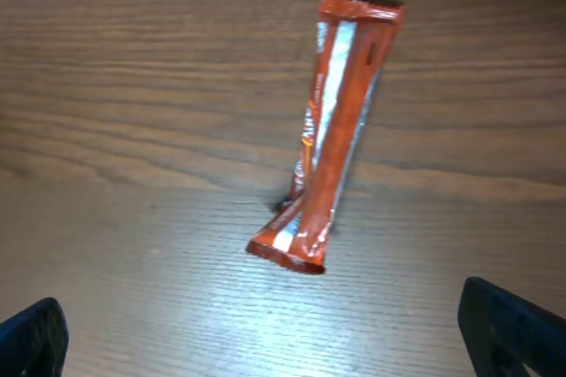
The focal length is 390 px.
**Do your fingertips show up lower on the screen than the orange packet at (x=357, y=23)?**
Yes.

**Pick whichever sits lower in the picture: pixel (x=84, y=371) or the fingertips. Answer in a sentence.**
In the picture, pixel (x=84, y=371) appears lower than the fingertips.

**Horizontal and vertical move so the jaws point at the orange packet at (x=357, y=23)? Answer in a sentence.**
Move 6.3 cm right and 5.9 cm up to align with the orange packet.

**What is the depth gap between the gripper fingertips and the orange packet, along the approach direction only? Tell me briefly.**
The orange packet: 18.1 cm.

